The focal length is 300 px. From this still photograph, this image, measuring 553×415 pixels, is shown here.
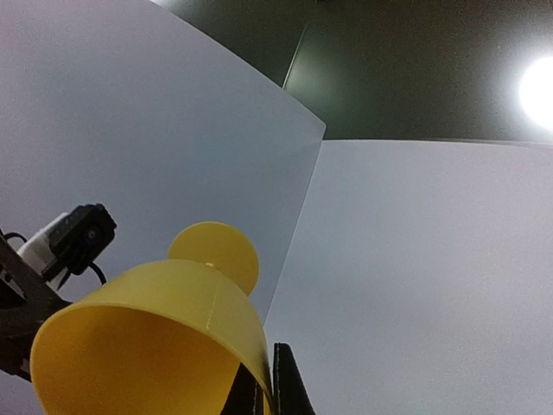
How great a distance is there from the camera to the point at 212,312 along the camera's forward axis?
0.266ft

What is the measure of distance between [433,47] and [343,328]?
0.80 meters

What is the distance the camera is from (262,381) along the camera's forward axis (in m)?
0.07

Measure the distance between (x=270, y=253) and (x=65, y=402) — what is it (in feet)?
2.19

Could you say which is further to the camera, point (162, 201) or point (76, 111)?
point (162, 201)

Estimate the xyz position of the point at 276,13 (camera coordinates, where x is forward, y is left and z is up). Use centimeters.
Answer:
(108.3, -2.4, 82.9)

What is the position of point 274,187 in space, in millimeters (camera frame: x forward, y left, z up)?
(720, -9, 50)

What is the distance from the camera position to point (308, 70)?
1065 mm

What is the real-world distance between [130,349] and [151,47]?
0.55 m

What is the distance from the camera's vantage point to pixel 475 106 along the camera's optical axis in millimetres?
568

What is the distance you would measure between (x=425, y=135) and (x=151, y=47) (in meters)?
0.65

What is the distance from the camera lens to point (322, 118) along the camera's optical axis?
93.0cm

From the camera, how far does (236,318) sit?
8.9 cm

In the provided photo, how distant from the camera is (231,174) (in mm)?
635

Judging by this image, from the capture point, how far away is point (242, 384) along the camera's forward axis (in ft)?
0.23

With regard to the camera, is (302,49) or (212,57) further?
(302,49)

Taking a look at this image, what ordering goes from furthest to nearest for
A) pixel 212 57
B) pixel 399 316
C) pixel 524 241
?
pixel 212 57, pixel 399 316, pixel 524 241
